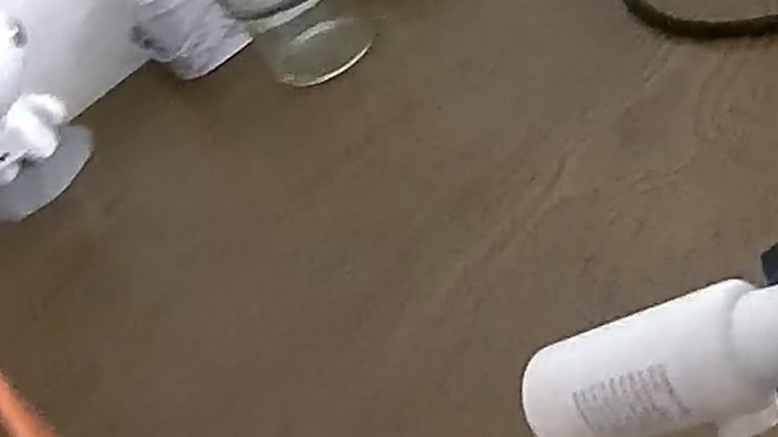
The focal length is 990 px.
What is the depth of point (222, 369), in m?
0.416
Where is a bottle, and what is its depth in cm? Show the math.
Position in the image: (714, 353)
Endpoints: (702, 288), (755, 434)
Size in pixels = √((755 − 702)² + (434 − 288)²) = 155 px
Physical size ≈ 3.3 cm
Distance = focal length × physical size / size in pixels = 990 × 3.3 / 155 = 21.1 cm
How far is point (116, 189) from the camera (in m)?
0.537
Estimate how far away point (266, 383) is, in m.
0.401
